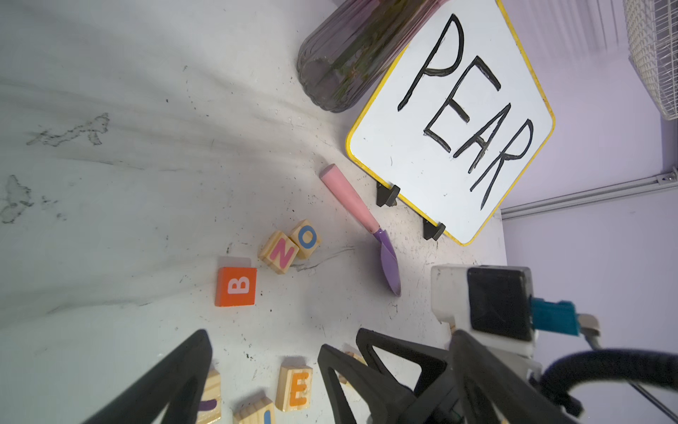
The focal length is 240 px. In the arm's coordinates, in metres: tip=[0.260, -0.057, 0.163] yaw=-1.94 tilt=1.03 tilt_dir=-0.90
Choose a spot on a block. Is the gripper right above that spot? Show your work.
Block: at (279, 252)
Going straight down, the gripper lands at: (220, 324)
Offset right in the picture ~ 0.041 m
Offset up in the picture ~ 0.060 m
Picture right, in the arm's axes = (cos(yaw), sin(yaw)) = (cos(-1.94), sin(-1.94)) = (-0.361, -0.933)
Picture up, in the arm's axes = (-sin(yaw), cos(yaw)) = (0.933, -0.361)
Move = offset right * picture right + offset up * picture up = 0.041 * (-0.361, -0.933) + 0.060 * (0.933, -0.361) = (0.041, -0.060) m
New position = tip + move = (0.260, -0.057) + (0.041, -0.060) = (0.301, -0.117) m
Length of the move = sqrt(0.041**2 + (-0.060)**2) = 0.073 m
Lined up (within 0.02 m)? 0.073 >= 0.02, so no
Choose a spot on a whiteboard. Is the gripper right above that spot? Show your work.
Whiteboard: at (462, 87)
Going straight down, the gripper lands at: (220, 324)
Offset right in the picture ~ 0.255 m
Offset up in the picture ~ 0.299 m
Picture right, in the arm's axes = (cos(yaw), sin(yaw)) = (cos(-1.94), sin(-1.94)) = (-0.361, -0.933)
Picture up, in the arm's axes = (-sin(yaw), cos(yaw)) = (0.933, -0.361)
Move = offset right * picture right + offset up * picture up = 0.255 * (-0.361, -0.933) + 0.299 * (0.933, -0.361) = (0.187, -0.346) m
New position = tip + move = (0.260, -0.057) + (0.187, -0.346) = (0.447, -0.403) m
Length of the move = sqrt(0.187**2 + (-0.346)**2) = 0.393 m
Lined up (within 0.02 m)? 0.393 >= 0.02, so no
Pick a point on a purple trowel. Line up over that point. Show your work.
Purple trowel: at (333, 177)
Going straight down, the gripper lands at: (220, 324)
Offset right in the picture ~ 0.102 m
Offset up in the picture ~ 0.154 m
Picture right, in the arm's axes = (cos(yaw), sin(yaw)) = (cos(-1.94), sin(-1.94)) = (-0.361, -0.933)
Picture up, in the arm's axes = (-sin(yaw), cos(yaw)) = (0.933, -0.361)
Move = offset right * picture right + offset up * picture up = 0.102 * (-0.361, -0.933) + 0.154 * (0.933, -0.361) = (0.107, -0.151) m
New position = tip + move = (0.260, -0.057) + (0.107, -0.151) = (0.367, -0.208) m
Length of the move = sqrt(0.107**2 + (-0.151)**2) = 0.185 m
Lined up before the move (within 0.02 m)? 0.185 >= 0.02, so no
